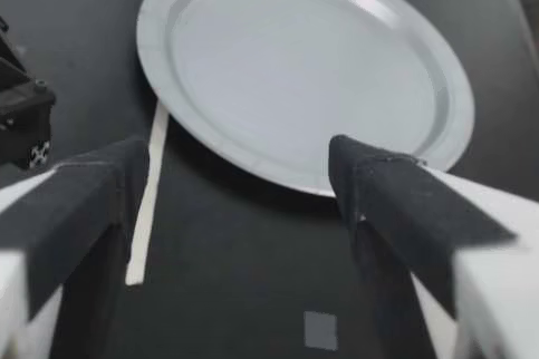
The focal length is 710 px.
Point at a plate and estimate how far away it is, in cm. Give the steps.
Position in the image: (275, 50)
Opposite edges: (139, 17), (472, 128)
Apparent size = sqrt((472 - 139)**2 + (128 - 17)**2) = 351 px
Actual size ~ 25.7 cm
Depth = focal length * actual size / apparent size = 710 * 25.7 / 351 = 52.0 cm
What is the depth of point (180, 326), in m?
0.379
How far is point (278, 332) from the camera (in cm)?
39.1
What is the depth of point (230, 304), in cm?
39.5
